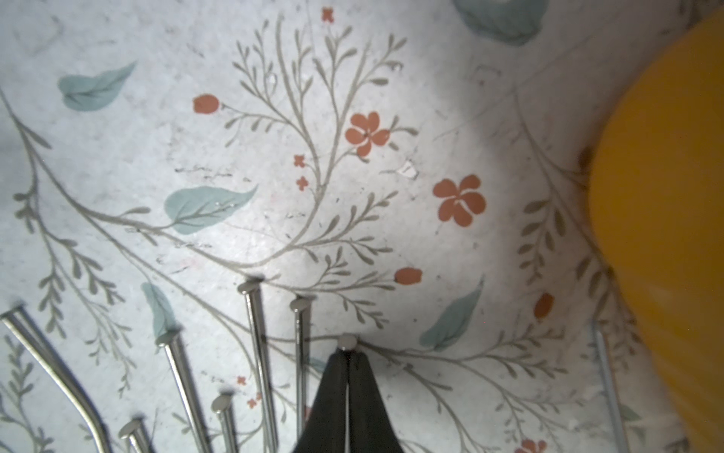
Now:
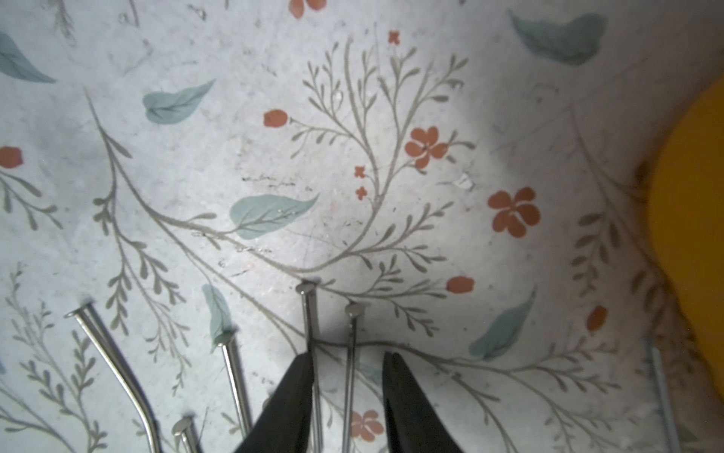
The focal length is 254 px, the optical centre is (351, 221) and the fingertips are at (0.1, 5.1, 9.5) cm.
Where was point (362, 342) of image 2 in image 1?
[311, 337]
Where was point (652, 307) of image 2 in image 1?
[596, 293]
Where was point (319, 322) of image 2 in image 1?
[266, 318]
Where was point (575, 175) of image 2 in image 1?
[520, 162]
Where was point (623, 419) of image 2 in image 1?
[570, 402]
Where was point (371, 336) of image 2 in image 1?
[321, 331]
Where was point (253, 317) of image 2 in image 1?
[197, 315]
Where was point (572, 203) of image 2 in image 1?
[517, 190]
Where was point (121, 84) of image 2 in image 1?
[32, 67]
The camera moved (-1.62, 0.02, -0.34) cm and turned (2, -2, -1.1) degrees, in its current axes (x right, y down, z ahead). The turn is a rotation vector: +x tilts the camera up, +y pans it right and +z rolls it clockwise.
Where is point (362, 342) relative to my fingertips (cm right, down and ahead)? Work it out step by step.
In image 1: (311, 337)
Lens distortion: small
With the camera's turn undone = (311, 337) rotated by (-2, 2, 1.1) degrees = (317, 347)
Disparity in x = 317 - 362 = -45 px
Pixels from centre = 317 - 351 = -34 px
Depth = (focal length × move right - pixels from centre × move ahead) / disparity = (254 × (-1.62) - (-34) × (-0.34)) / (-45) = (-411.48 - 11.56) / (-45) = -423.04 / (-45) = 9.4 cm
Right of the camera ≈ 0.4 cm
Down from the camera ≈ 4.2 cm
Offset = (right, down, depth) - fingertips = (0.4, 4.2, 9.4) - (0.1, 5.1, 9.5) = (0.3, -0.9, -0.1) cm
Between the fingers? yes
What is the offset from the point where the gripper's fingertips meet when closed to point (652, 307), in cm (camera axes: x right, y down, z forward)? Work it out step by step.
In image 1: (596, 293)
Lens distortion: small
With the camera's turn undone = (596, 293) rotated by (-2, 2, 1.1) degrees = (615, 310)
Disparity in x = 615 - 652 = -37 px
Pixels from centre = 615 - 351 = 264 px
Depth = (focal length × move right - pixels from centre × move ahead) / disparity = (254 × (-1.62) - 264 × (-0.34)) / (-37) = (-411.48 - (-89.76)) / (-37) = -321.72 / (-37) = 8.7 cm
Right of the camera = (x - centre x) × depth / focal length = (652 - 351) × 8.7 / 254 = 10.3 cm
Down from the camera = (y - centre y) × depth / focal length = (307 - 221) × 8.7 / 254 = 2.9 cm
Offset = (right, down, depth) - fingertips = (10.3, 2.9, 8.7) - (0.1, 5.1, 9.5) = (10.2, -2.2, -0.8) cm
Between the fingers? no
